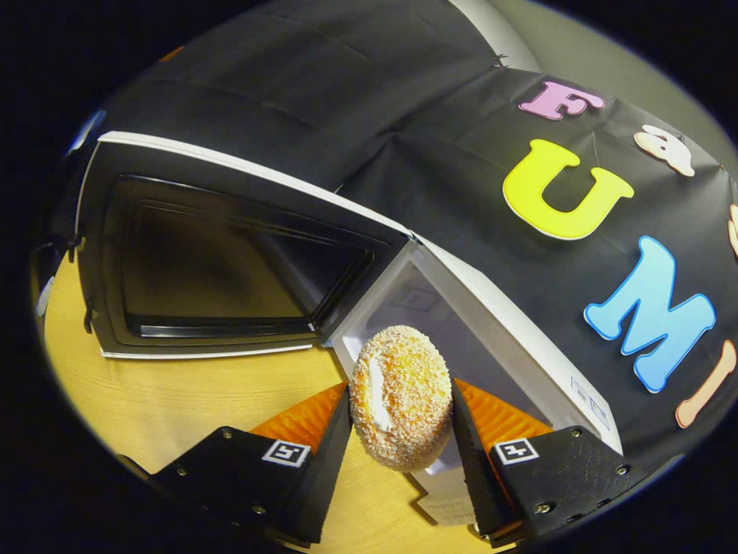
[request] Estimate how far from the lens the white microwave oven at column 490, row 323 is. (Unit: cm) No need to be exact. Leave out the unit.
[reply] 20
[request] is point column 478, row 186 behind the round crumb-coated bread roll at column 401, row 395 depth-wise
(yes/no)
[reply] yes
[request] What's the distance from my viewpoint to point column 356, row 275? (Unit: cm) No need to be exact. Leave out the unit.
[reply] 29
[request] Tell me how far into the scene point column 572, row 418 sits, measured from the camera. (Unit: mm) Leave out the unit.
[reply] 112
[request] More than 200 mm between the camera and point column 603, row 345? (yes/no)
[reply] yes
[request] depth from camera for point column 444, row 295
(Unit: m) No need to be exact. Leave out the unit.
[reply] 0.24
